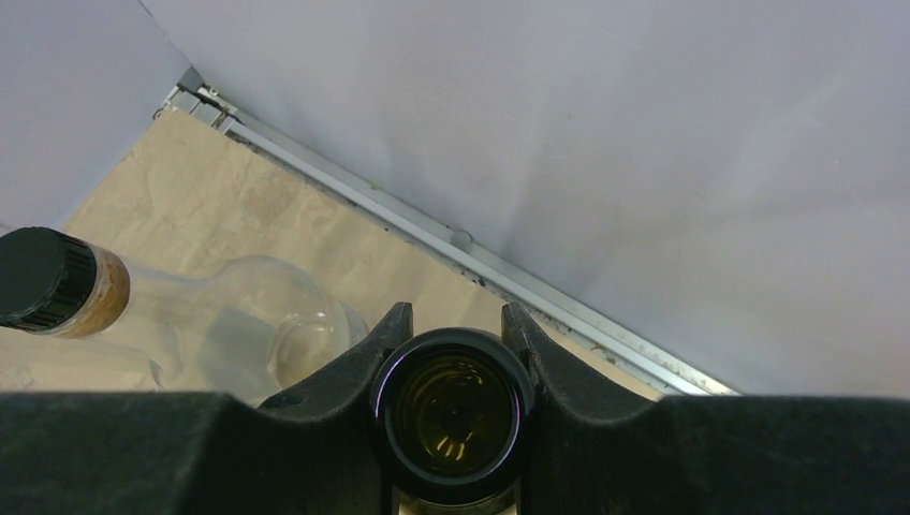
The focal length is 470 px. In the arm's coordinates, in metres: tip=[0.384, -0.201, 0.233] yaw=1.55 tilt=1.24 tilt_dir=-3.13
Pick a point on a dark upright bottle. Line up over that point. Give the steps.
Dark upright bottle: pixel (453, 413)
Where the gripper would land: (484, 380)
Offset right in the picture ≈ 0.004 m
Offset up in the picture ≈ -0.032 m
Picture right, in the arm's axes = (cos(yaw), sin(yaw)) = (cos(1.55), sin(1.55)) = (0.021, 1.000)
Picture up, in the arm's axes = (-sin(yaw), cos(yaw)) = (-1.000, 0.021)
Move = offset right · picture right + offset up · picture up = 0.004 · (0.021, 1.000) + (-0.032) · (-1.000, 0.021) = (0.032, 0.003) m
New position = tip + move = (0.384, -0.201) + (0.032, 0.003) = (0.416, -0.198) m
Distance to move = √(0.032² + 0.003²) = 0.032 m
Lined up before moving (within 0.02 m)? 0.032 ≥ 0.02, so no
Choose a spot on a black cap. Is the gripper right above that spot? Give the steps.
Black cap: pixel (43, 279)
Where the gripper would land: (484, 380)
Offset right in the picture ≈ -0.107 m
Offset up in the picture ≈ 0.002 m
Picture right, in the arm's axes = (cos(yaw), sin(yaw)) = (cos(1.55), sin(1.55)) = (0.021, 1.000)
Picture up, in the arm's axes = (-sin(yaw), cos(yaw)) = (-1.000, 0.021)
Move = offset right · picture right + offset up · picture up = -0.107 · (0.021, 1.000) + 0.002 · (-1.000, 0.021) = (-0.004, -0.107) m
New position = tip + move = (0.384, -0.201) + (-0.004, -0.107) = (0.380, -0.308) m
Distance to move = √((-0.004)² + (-0.107)²) = 0.107 m
Lined up (within 0.02 m)? 0.107 ≥ 0.02, so no
